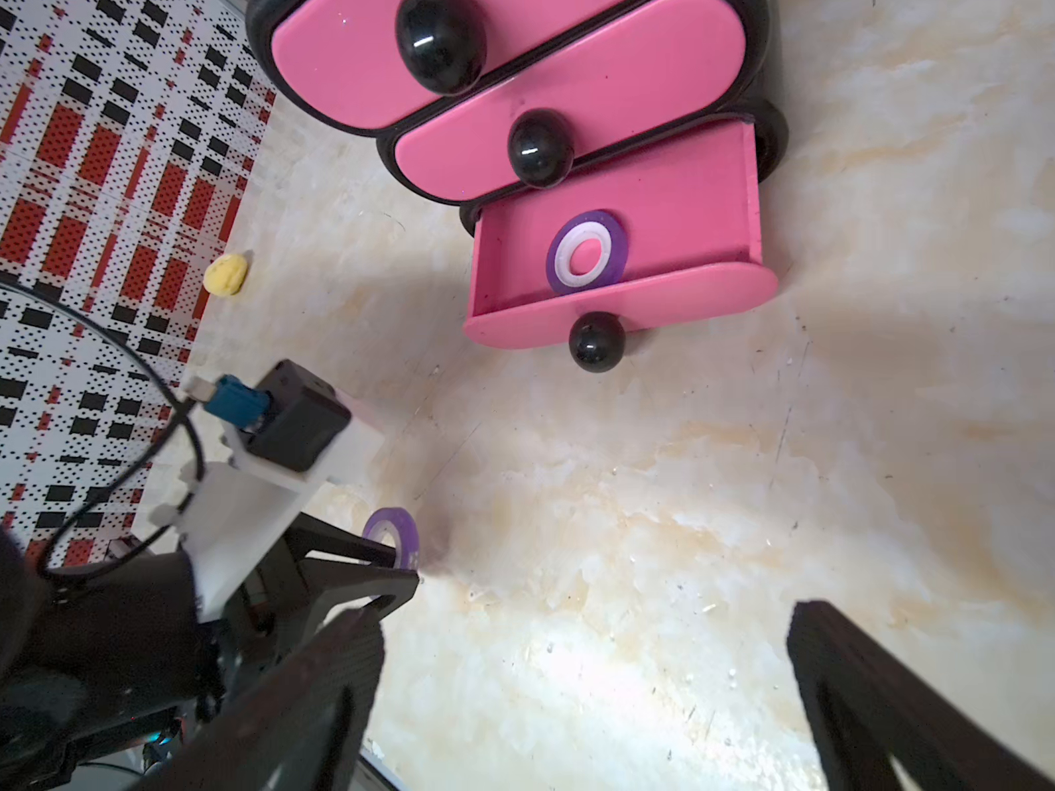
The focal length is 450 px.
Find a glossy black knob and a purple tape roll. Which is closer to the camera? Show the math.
Glossy black knob: at (440, 35), depth: about 15.2 cm
Purple tape roll: at (595, 225), depth: about 27.3 cm
Depths: 15.2 < 27.3
Closer: glossy black knob
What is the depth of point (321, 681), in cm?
8.0
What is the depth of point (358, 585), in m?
0.22
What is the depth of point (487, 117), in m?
0.20
